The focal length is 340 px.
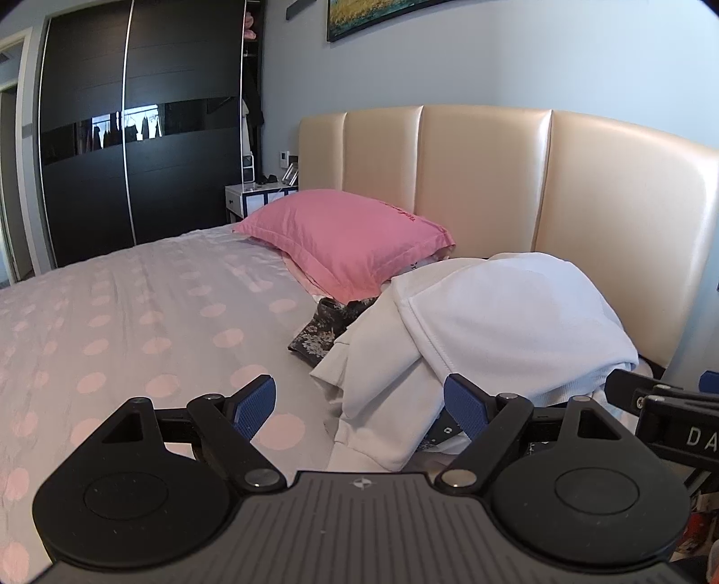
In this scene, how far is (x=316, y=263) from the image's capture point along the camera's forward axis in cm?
100.7

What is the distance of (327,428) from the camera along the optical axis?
49.3 centimetres

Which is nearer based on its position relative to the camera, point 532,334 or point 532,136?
point 532,334

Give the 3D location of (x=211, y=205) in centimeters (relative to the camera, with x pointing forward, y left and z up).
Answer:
(248.4, 119.8, 74.5)

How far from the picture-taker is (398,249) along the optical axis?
1.001 metres

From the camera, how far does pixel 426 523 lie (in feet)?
0.156

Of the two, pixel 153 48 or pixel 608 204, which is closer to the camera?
pixel 608 204

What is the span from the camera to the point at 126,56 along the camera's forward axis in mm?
1550

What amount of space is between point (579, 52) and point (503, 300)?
85.9 cm

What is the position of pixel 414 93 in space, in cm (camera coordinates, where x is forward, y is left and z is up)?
(116.2, -23.0, 82.1)

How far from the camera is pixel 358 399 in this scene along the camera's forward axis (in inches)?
17.80

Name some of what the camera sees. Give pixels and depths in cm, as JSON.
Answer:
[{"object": "pink pillow", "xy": [346, 237], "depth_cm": 101.5}, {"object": "white top garment", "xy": [508, 323], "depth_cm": 37.3}]

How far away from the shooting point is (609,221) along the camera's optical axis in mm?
626

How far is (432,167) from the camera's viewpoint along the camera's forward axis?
1.077m

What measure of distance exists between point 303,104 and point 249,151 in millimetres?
861

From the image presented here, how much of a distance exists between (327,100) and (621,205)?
1.608 m

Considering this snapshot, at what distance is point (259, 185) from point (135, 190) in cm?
106.8

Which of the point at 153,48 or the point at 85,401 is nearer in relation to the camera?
the point at 85,401
